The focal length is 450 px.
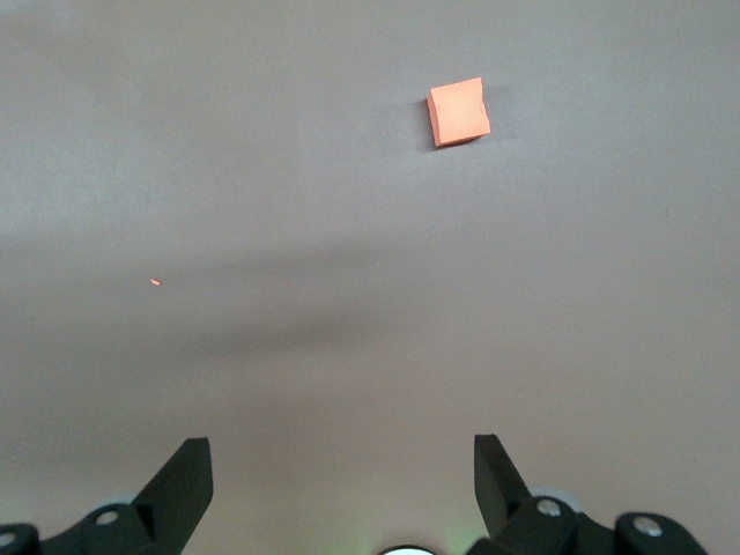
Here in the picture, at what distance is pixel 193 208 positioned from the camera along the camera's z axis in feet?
2.011

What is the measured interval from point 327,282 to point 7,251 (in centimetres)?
46.7

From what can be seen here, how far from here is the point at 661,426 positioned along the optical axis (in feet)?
2.123

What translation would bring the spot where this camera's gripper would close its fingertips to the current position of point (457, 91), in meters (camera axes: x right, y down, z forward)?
(0.110, -0.280, 0.361)

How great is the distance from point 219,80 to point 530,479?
71.9 cm

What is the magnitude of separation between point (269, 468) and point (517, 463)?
1.247ft

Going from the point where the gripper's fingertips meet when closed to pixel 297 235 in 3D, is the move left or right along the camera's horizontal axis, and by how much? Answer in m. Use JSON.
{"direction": "left", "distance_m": 0.092}

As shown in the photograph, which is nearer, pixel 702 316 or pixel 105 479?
pixel 702 316

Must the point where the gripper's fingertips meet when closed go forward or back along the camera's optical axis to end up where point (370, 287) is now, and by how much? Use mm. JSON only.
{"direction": "forward", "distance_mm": 460}

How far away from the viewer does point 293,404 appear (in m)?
0.670

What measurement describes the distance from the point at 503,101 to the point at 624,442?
519mm

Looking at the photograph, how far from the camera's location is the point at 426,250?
609 mm

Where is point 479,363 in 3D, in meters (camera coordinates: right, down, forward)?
(0.152, 0.121, 0.640)

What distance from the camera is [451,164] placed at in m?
0.584

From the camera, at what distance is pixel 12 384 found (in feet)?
2.253

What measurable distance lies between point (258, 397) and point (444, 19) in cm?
57.5

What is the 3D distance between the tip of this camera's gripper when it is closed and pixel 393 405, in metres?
0.515

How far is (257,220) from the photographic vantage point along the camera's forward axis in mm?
612

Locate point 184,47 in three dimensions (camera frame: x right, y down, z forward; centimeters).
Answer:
(-24.1, -29.6, 56.8)

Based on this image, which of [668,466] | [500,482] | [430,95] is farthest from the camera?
[668,466]

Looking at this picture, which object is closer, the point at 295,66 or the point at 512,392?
the point at 295,66

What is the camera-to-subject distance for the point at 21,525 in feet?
0.331

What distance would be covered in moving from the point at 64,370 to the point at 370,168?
0.556 meters

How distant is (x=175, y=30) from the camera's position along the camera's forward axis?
0.563 metres

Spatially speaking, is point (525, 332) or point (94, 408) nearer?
point (525, 332)

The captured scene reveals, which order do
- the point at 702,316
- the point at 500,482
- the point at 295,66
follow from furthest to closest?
the point at 702,316, the point at 295,66, the point at 500,482

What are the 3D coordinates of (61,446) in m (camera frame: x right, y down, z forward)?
(-0.496, 0.268, 0.707)
